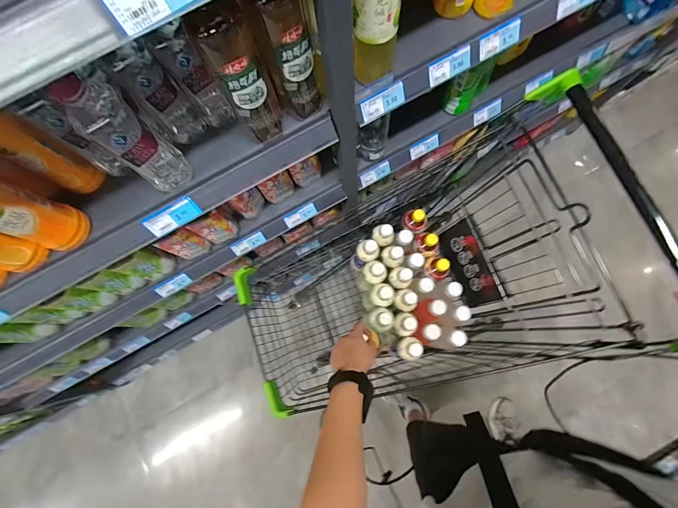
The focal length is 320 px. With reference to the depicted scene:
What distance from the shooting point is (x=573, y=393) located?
56.07 inches

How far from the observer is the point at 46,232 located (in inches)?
17.26

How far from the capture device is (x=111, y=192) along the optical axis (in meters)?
0.520

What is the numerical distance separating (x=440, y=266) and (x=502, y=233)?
0.179 m

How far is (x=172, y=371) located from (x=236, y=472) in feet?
1.769

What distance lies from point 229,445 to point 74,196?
1371mm

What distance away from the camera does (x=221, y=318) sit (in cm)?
138.4

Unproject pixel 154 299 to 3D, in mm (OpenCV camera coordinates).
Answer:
(-454, 111, 777)

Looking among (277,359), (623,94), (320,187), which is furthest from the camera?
(623,94)

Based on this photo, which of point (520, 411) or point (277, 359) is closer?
point (277, 359)

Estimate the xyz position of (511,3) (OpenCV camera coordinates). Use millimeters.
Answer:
(271, -395, 498)

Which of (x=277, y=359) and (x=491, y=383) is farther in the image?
(x=491, y=383)

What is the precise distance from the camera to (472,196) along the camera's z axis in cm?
78.9

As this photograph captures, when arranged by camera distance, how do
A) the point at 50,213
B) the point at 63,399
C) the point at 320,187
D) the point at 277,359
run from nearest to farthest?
the point at 50,213
the point at 320,187
the point at 277,359
the point at 63,399

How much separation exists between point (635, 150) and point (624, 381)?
1.054 metres

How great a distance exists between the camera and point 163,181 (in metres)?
0.458

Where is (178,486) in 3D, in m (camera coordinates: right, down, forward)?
(-0.724, 1.044, 1.419)

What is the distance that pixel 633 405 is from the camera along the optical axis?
1.389m

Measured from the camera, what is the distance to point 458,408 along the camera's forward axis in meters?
1.330

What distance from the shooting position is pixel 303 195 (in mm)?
755

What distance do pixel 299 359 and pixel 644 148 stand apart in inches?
70.60

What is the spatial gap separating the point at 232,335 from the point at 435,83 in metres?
1.268
